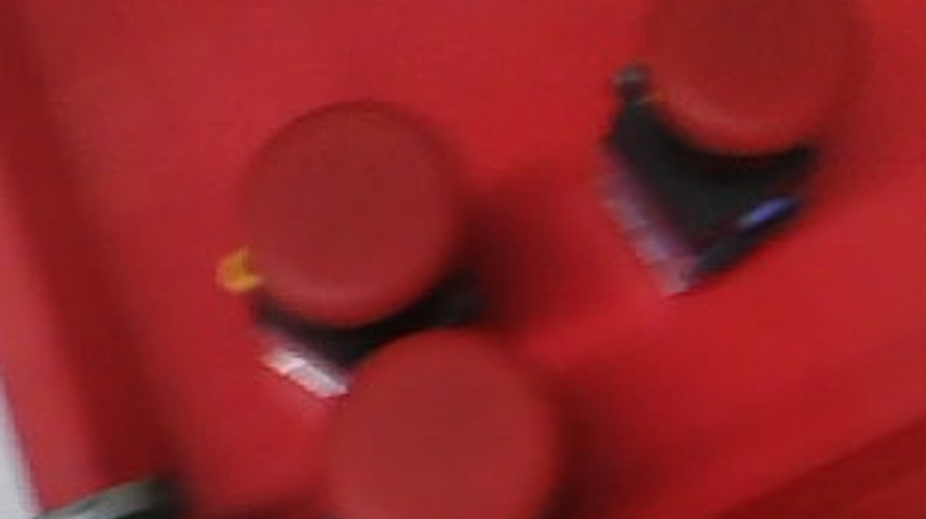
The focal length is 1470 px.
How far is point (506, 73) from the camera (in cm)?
33.2
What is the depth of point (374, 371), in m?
0.231
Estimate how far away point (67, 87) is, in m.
0.329
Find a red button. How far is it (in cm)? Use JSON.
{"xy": [754, 40], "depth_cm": 25.2}
